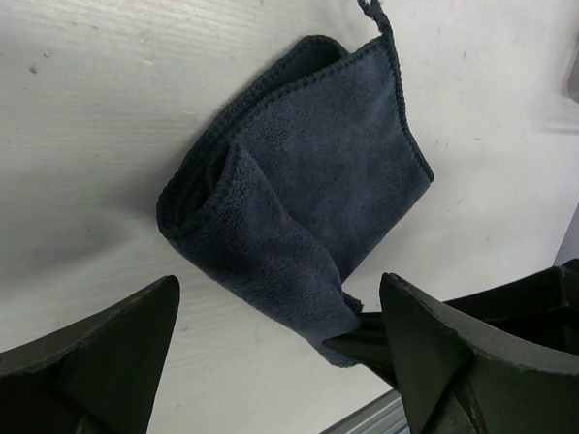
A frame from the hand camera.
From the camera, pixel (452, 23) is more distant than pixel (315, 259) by 4.5 cm.
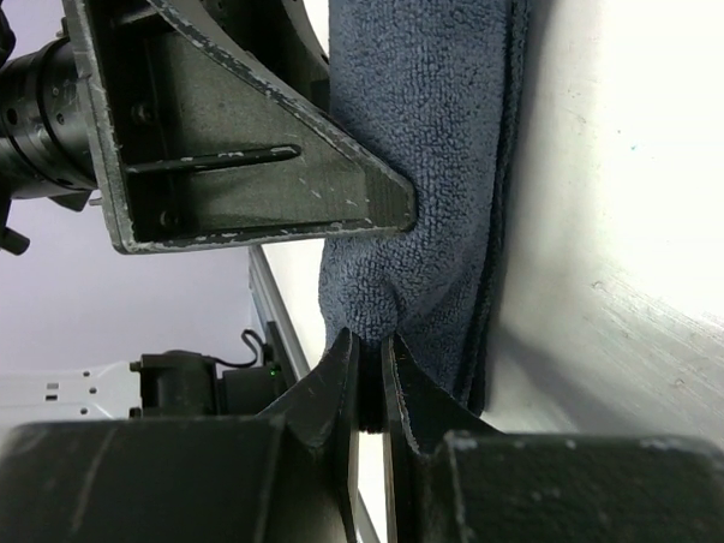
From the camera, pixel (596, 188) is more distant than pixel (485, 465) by 8.9 cm.
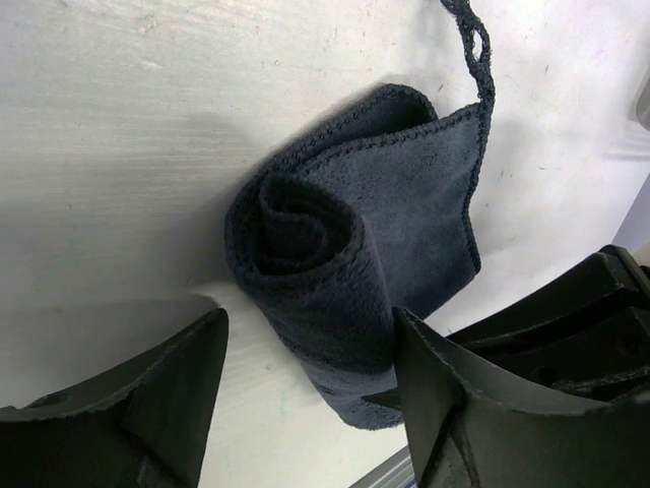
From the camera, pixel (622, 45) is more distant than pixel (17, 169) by 19.6 cm.
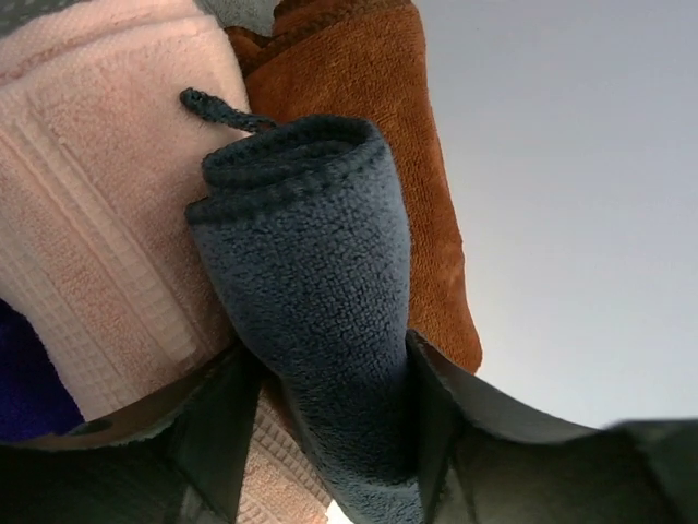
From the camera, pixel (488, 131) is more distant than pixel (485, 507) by 23.1 cm.
